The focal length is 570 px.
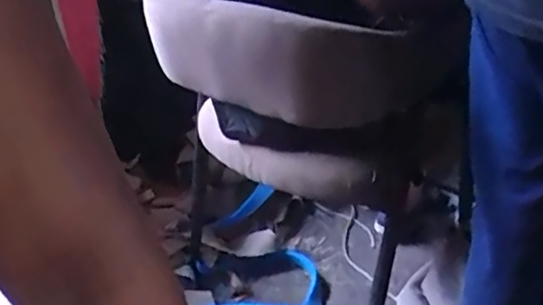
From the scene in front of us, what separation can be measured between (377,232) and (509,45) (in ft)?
3.098

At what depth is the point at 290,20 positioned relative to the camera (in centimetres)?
83.0

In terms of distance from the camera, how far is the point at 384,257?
1.190 metres

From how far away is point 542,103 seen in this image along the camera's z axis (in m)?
0.712

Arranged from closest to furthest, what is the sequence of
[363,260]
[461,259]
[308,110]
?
1. [308,110]
2. [461,259]
3. [363,260]

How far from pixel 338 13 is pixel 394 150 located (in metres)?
0.340

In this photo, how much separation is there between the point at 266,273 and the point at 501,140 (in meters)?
0.829

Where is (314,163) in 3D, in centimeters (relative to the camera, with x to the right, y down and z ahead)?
(7.4, 1.9, 99.2)

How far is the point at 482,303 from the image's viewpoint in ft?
3.180

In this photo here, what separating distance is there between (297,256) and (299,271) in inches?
1.56

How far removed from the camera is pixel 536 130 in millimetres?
776

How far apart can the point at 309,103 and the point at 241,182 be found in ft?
2.668

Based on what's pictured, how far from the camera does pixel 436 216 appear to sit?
1.503 meters

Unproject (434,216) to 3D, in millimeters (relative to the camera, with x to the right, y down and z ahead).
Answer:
(430, 169, 1510)

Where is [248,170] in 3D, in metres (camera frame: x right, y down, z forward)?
(-0.044, 0.035, 1.101)

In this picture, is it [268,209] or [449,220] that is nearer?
[449,220]

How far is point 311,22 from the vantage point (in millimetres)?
794

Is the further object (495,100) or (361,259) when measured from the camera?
(361,259)

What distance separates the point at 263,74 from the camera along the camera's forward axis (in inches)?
36.21

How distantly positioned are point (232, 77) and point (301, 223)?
0.767 meters

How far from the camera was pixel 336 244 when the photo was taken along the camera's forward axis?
1.526 metres

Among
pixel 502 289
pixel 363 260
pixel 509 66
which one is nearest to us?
pixel 509 66

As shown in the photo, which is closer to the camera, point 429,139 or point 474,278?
point 474,278
